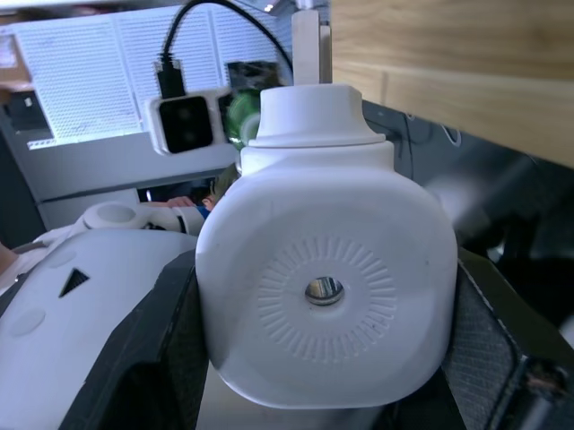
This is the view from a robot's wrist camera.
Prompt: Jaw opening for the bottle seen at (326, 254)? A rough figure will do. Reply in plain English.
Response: To fit around the bottle seen at (326, 254), the fingers should spread 2 in.

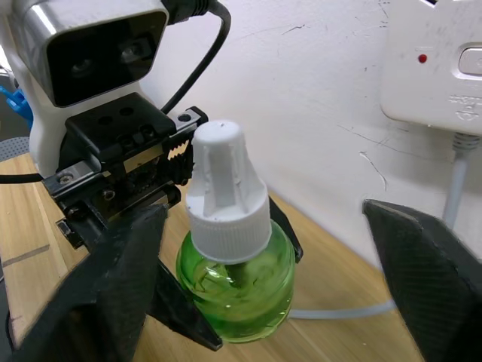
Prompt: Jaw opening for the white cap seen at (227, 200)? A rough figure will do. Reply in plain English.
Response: To fit around the white cap seen at (227, 200), the fingers should spread 1 in.

